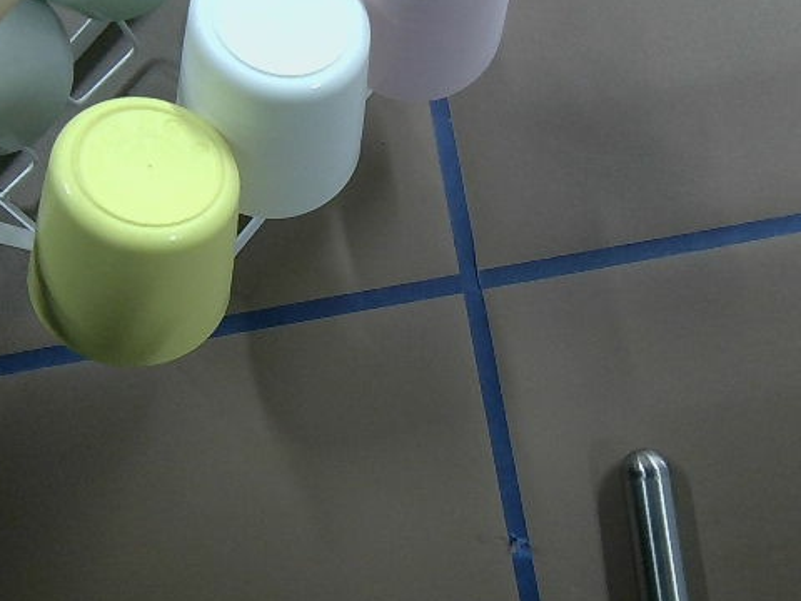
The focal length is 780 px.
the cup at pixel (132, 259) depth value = 0.239 meters
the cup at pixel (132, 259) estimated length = 0.098 meters
